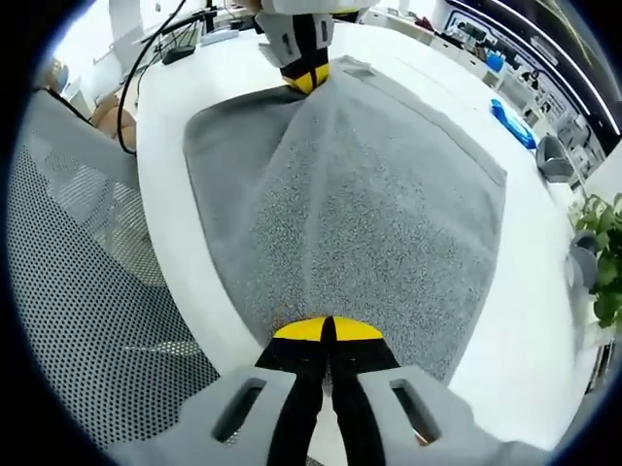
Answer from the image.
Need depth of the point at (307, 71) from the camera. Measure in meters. approximately 0.173 m
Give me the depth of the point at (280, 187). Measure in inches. approximately 6.0 in
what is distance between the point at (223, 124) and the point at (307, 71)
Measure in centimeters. approximately 10.6 cm
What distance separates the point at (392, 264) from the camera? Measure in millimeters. approximately 140 mm
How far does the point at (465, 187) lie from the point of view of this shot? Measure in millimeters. approximately 187 mm
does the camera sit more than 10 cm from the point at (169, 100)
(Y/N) Y
